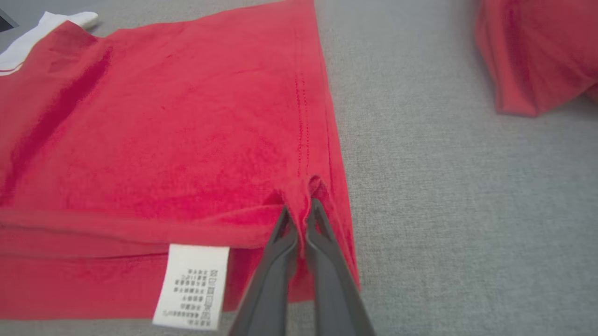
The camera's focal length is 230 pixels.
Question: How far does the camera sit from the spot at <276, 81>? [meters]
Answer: About 0.164 m.

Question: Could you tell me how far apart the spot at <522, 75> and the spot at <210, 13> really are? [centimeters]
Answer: About 26.2 cm.

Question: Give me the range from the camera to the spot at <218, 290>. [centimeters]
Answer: About 9.0 cm.

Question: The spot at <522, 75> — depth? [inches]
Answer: About 5.2 in.

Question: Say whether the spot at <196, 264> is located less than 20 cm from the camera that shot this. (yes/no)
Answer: Yes.

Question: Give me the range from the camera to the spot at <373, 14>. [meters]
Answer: About 0.193 m.

